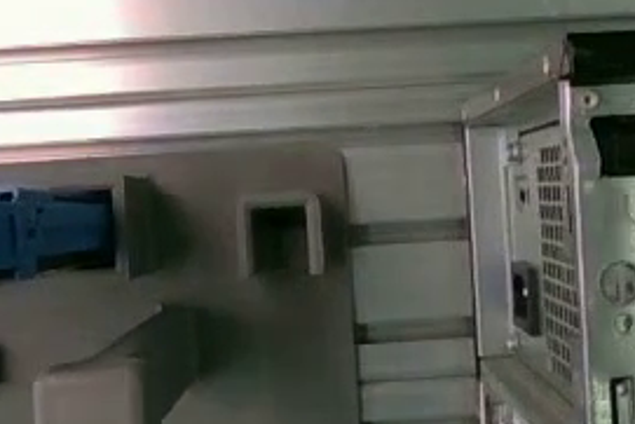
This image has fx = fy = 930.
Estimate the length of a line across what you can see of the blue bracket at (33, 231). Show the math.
Actual span: about 2.3 cm
Endpoints: (32, 191), (36, 275)
Span in pixels = sqrt((36 - 32)^2 + (275 - 191)^2) = 84 px
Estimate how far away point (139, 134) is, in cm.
37.6
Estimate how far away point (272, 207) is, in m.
0.33
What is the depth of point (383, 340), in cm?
37.5
